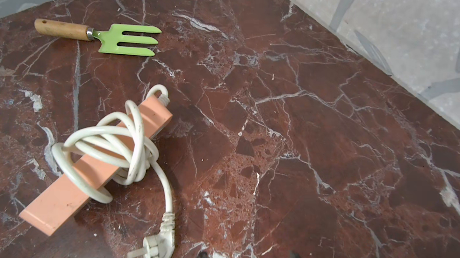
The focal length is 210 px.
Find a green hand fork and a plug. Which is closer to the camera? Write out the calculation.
Green hand fork: at (48, 27), depth ~ 34.8 cm
Plug: at (159, 244), depth ~ 21.7 cm
Comparison: 21.7 < 34.8
Closer to the camera: plug
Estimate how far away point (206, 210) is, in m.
0.256
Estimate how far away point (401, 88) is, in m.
0.348
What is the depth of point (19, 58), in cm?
34.8
